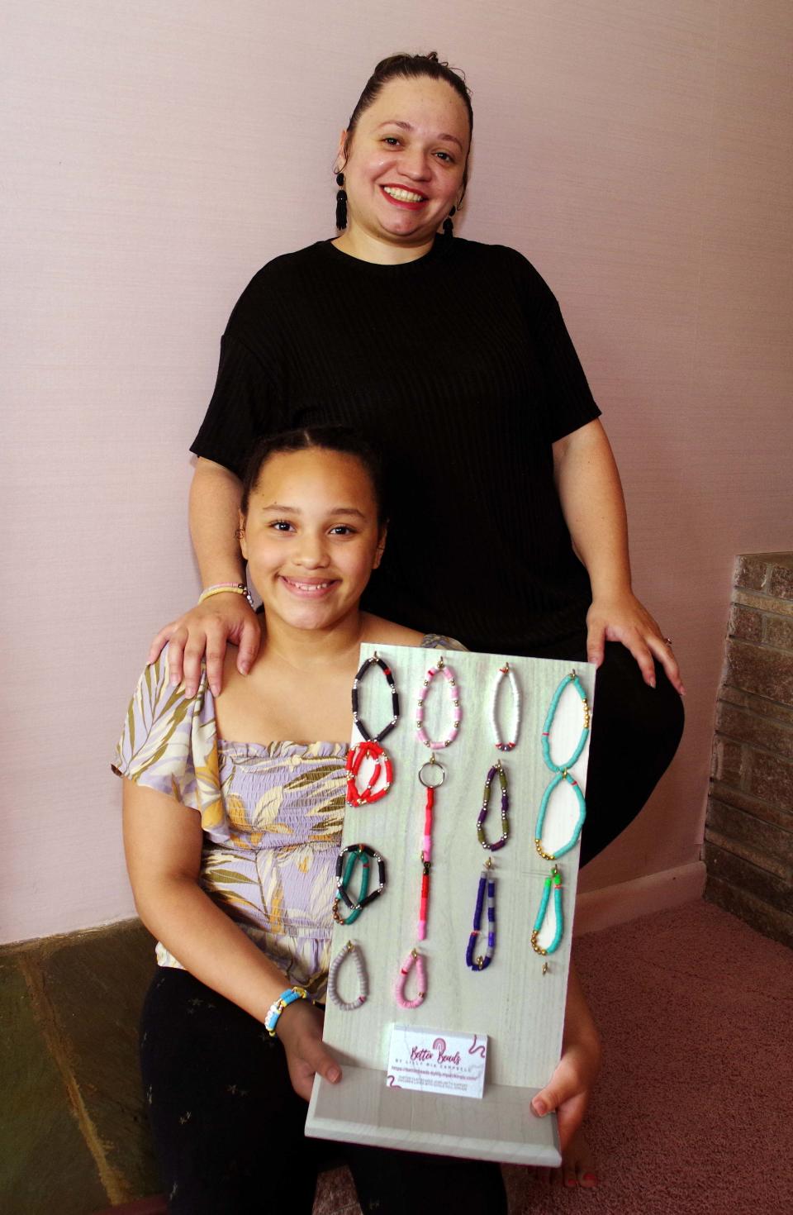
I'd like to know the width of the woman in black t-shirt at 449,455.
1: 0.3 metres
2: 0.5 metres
2: 0.5 metres
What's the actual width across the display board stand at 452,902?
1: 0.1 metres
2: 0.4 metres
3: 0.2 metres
3: 0.2 metres
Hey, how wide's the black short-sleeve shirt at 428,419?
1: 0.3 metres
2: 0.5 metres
2: 0.5 metres
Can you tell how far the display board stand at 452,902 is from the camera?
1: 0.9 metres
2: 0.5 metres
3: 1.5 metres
3: 1.5 metres
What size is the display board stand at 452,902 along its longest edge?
0.5 metres
